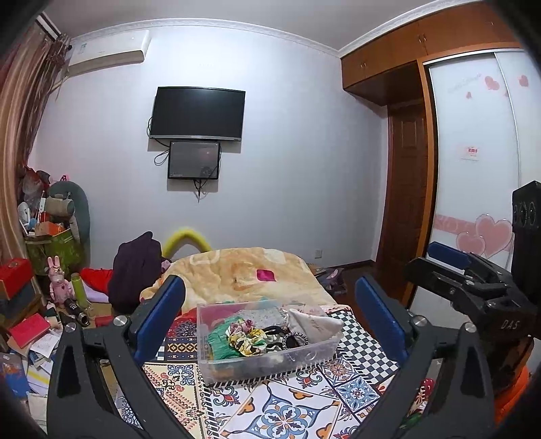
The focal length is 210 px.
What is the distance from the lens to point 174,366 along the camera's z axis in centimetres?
29.0

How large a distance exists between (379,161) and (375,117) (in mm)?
557

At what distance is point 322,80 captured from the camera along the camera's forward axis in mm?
1770

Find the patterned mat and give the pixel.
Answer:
(287,405)

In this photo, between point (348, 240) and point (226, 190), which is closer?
point (226, 190)

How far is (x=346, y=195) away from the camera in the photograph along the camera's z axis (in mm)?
2112

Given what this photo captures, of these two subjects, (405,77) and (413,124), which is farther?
(413,124)

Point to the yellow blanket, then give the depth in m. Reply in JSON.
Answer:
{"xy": [243, 274], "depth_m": 0.909}

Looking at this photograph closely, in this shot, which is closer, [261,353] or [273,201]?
[261,353]

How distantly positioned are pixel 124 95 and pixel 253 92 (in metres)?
1.137

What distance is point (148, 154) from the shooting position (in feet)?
4.546

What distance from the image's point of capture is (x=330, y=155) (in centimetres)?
195.4

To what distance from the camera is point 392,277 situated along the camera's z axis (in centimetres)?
207.5

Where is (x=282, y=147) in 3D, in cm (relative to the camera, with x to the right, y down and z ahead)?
(10.1, -62.8, 176.3)

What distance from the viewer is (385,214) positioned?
2.246 metres

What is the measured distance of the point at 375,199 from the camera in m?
2.296

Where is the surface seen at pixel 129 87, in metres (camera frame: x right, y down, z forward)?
(-1.188, -1.098, 1.181)

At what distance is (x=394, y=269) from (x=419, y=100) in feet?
6.417

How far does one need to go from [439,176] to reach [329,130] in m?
1.178
